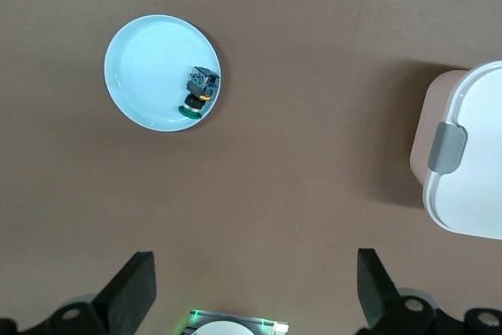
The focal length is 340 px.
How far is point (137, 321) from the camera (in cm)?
13.2
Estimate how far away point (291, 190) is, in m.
0.615
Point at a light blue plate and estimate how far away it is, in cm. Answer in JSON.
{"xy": [154, 53], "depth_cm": 55.1}
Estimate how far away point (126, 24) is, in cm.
54.2
